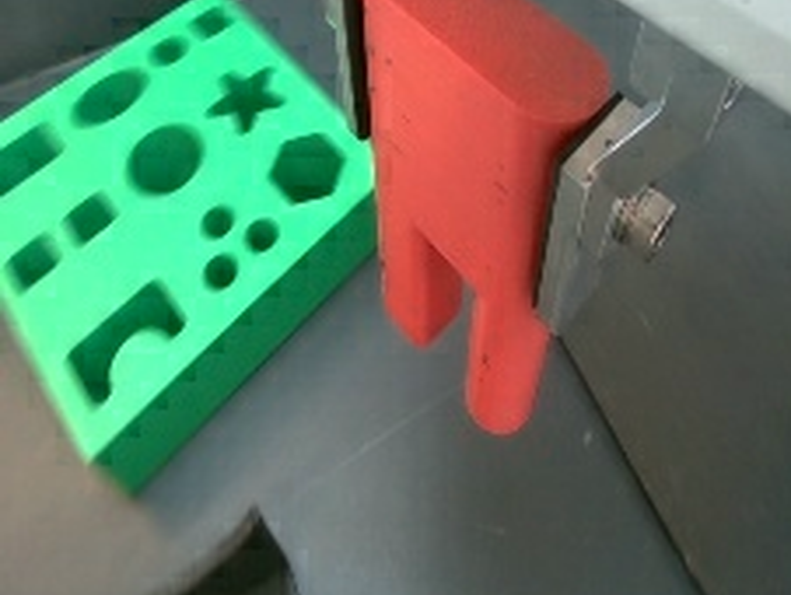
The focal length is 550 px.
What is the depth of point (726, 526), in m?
0.305
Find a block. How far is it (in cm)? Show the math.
Position in the image: (173, 211)
Edges: (33, 105), (276, 348)
Span in the image = sqrt((276 - 33)^2 + (348 - 105)^2) = 344 px
Actual span: about 23.4 cm
Depth = focal length * actual span / span in the image = 550 * 23.4 / 344 = 37.4 cm
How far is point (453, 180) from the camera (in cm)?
13.1
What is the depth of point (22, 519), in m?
0.328
